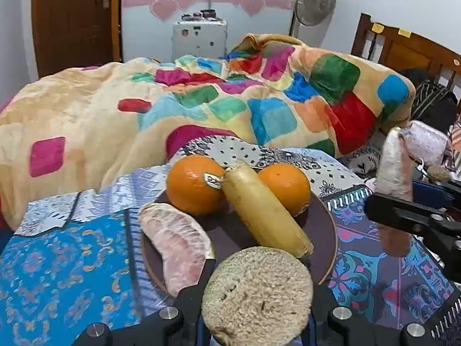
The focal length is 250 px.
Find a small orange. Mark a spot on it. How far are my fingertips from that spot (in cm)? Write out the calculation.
Where the fingertips would meet: pixel (256, 267), depth: about 13.1 cm
Small orange: pixel (189, 191), depth: about 23.0 cm
Ahead = object depth - fingertip depth = 23.0 - 13.1 = 9.9 cm
Right of the fingertips: about -6.3 cm
Down from the fingertips: about -4.6 cm
Distance = sqrt(ahead^2 + right^2 + down^2) = sqrt(9.9^2 + (-6.3)^2 + (-4.6)^2) = 12.6 cm
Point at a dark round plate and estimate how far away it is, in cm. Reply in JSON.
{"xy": [229, 236], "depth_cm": 24.9}
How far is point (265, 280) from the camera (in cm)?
8.6
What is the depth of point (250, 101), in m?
0.543
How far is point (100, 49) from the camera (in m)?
1.652
